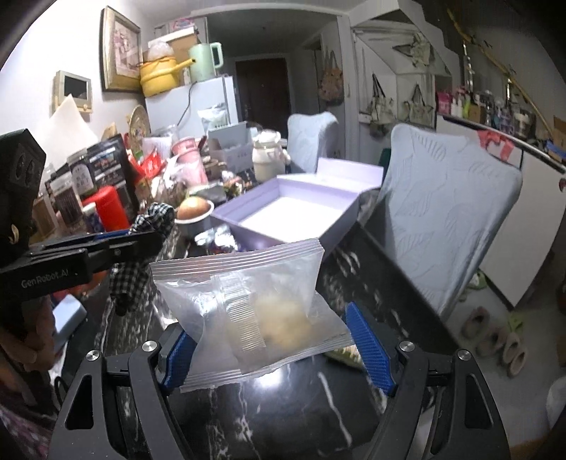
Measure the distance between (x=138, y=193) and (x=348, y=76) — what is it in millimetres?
2058

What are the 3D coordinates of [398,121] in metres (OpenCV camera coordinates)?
(1.274, -1.288, 1.818)

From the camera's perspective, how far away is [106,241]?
0.109 meters

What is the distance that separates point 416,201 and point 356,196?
0.814 ft

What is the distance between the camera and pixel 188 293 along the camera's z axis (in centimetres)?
8.8

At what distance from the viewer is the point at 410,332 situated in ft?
0.736

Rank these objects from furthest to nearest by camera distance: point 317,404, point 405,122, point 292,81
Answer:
point 292,81, point 405,122, point 317,404

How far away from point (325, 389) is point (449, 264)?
1.416ft

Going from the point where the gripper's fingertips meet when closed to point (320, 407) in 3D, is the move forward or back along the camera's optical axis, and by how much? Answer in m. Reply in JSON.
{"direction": "forward", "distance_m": 0.042}

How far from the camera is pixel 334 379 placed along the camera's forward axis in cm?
19.6

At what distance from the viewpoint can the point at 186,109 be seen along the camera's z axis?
951mm

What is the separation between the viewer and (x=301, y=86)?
297.8cm

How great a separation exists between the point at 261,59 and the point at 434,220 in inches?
158.27

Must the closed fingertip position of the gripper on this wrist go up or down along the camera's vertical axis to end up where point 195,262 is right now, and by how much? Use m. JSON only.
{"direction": "up", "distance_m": 0.027}

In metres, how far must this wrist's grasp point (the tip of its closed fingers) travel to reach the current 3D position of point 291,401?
0.139

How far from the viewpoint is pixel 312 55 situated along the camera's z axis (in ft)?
7.683

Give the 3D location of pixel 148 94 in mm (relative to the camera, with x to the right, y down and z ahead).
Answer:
(-713, -804, 830)

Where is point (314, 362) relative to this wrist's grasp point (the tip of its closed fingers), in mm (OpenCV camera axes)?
(39, 99, 87)

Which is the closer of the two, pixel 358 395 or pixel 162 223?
pixel 162 223

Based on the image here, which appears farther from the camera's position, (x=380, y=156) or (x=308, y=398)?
(x=380, y=156)

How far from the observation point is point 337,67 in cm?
169.3

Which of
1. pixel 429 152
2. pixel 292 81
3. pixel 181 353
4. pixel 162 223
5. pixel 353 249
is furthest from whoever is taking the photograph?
pixel 292 81

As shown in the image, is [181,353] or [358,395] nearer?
[181,353]

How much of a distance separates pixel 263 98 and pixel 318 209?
3750 mm

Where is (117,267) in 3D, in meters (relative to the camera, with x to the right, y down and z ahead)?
(-0.114, 0.018, 0.123)

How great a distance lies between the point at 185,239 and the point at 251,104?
3.782 m

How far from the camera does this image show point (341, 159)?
215.6cm
